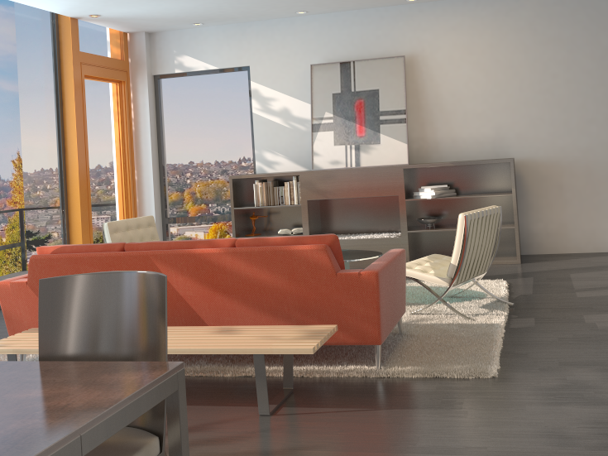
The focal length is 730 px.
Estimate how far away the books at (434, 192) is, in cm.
854.1
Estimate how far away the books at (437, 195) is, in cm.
854.0
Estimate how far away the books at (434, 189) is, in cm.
854.2
